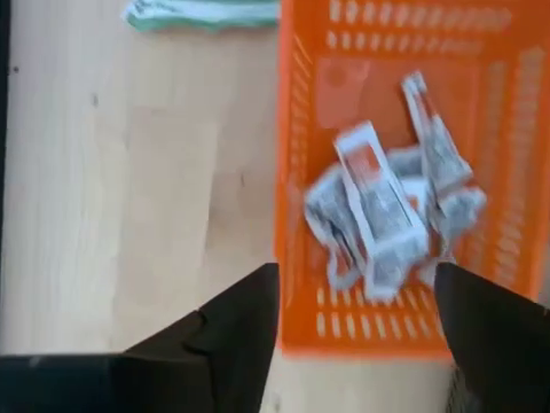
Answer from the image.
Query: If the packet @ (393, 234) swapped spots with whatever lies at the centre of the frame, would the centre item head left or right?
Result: Right
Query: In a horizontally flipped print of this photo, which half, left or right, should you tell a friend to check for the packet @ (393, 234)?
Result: Left
